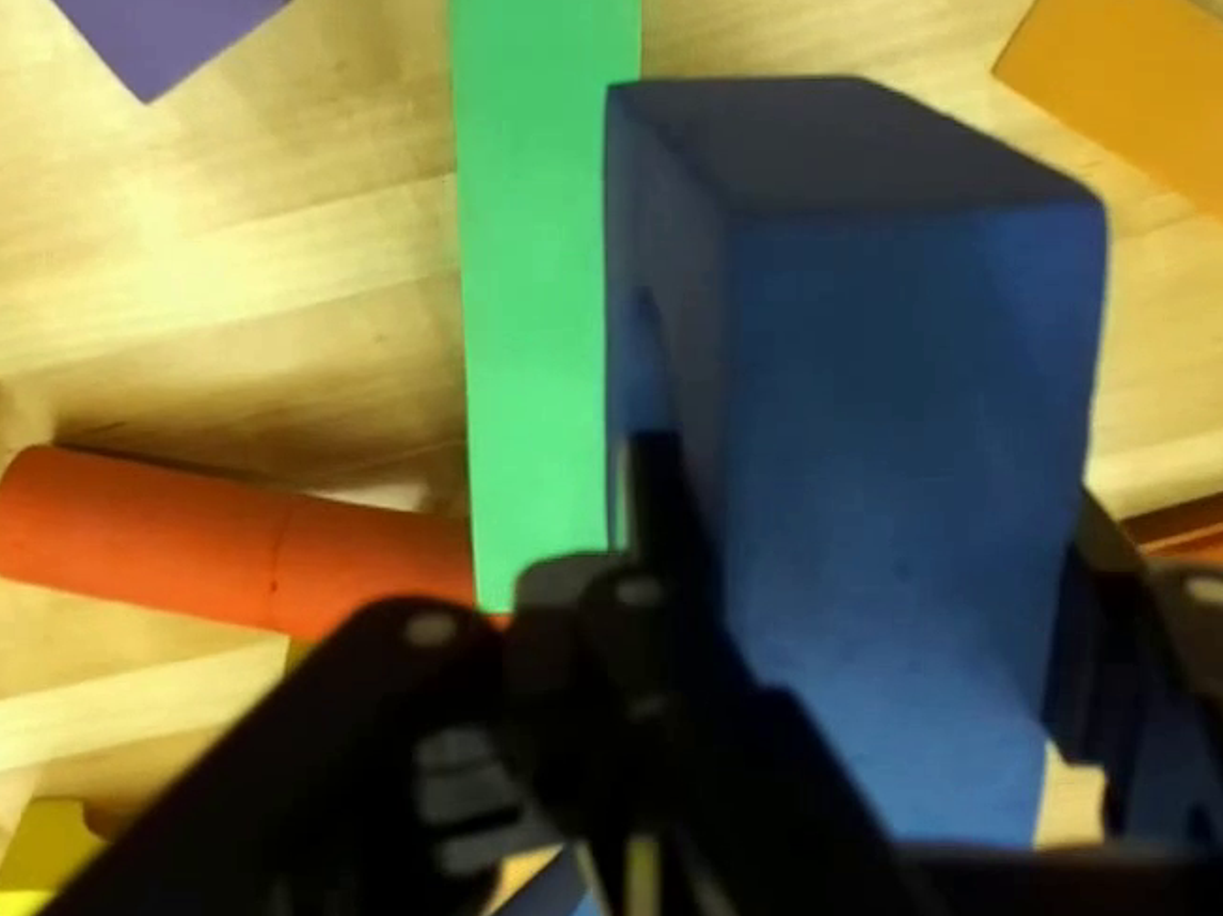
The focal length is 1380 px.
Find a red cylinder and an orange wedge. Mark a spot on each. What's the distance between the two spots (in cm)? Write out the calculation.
Red cylinder: at (217, 536), depth ≈ 35.5 cm
Orange wedge: at (1165, 87), depth ≈ 32.4 cm
Gap across the image ≈ 25.6 cm
Depth gap = 35.5 − 32.4 = 3.1 cm
Total distance = √(gap across the image² + depth gap²) = √(25.6² + 3.1²) = 25.8 cm
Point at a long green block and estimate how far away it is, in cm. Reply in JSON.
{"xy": [542, 247], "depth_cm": 28.5}
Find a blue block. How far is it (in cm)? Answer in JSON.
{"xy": [904, 414], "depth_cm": 13.2}
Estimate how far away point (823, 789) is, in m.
0.092
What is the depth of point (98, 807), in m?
0.453
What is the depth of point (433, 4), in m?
0.334
